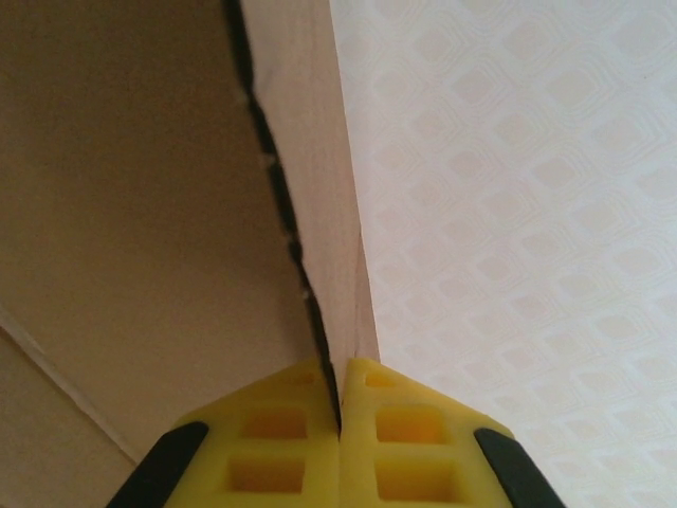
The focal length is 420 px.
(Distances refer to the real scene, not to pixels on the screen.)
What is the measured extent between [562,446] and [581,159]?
11.99 inches

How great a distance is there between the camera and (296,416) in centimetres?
7.1

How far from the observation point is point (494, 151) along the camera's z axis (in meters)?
0.345

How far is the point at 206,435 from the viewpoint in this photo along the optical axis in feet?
0.203

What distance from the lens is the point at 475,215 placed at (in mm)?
375

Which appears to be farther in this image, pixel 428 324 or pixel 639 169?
pixel 428 324

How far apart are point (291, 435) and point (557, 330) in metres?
0.377

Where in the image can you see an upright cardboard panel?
[312,159]

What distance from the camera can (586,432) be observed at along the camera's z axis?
0.412 meters

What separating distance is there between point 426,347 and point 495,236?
159 millimetres

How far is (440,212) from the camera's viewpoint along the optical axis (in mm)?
392

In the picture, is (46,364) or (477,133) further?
(477,133)

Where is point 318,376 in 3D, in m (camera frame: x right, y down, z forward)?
(-0.004, 0.025, 0.082)

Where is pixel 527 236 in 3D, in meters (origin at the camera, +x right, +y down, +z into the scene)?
(0.166, -0.014, 0.361)

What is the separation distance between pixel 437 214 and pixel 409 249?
0.163 feet

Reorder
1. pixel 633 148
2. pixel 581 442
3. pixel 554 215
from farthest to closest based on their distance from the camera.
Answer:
pixel 581 442 > pixel 554 215 > pixel 633 148

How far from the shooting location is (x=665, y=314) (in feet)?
1.085

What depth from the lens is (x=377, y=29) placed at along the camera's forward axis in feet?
1.153
